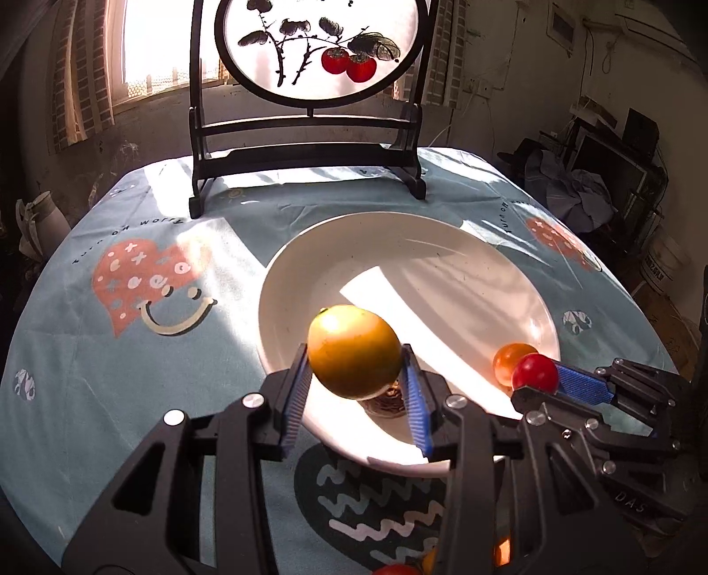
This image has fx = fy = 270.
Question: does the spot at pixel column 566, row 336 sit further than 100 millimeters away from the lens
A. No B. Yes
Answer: B

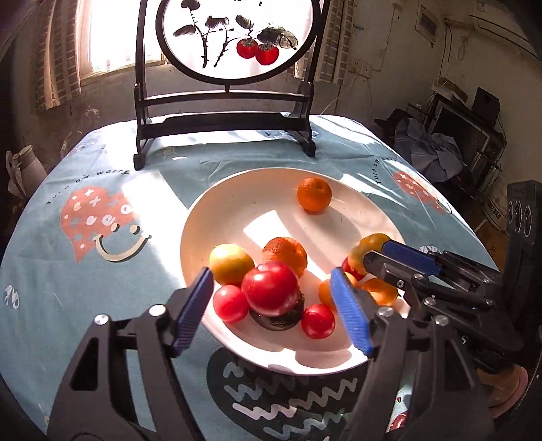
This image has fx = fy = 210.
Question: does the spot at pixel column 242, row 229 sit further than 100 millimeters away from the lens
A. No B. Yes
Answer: B

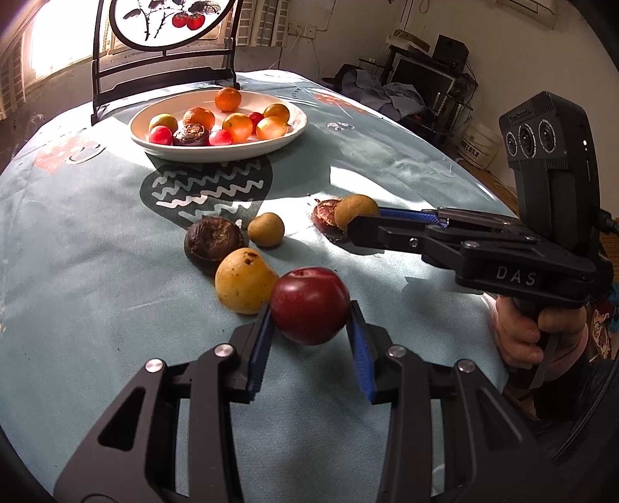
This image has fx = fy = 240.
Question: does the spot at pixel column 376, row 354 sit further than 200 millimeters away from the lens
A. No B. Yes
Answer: A

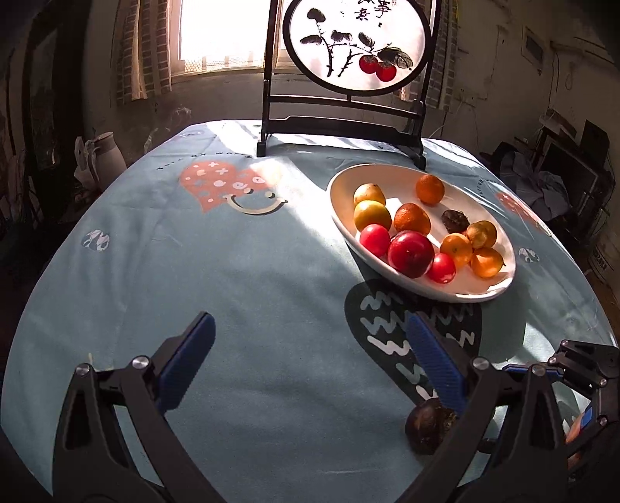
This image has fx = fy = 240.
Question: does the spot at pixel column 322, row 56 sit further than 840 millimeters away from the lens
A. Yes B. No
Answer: B

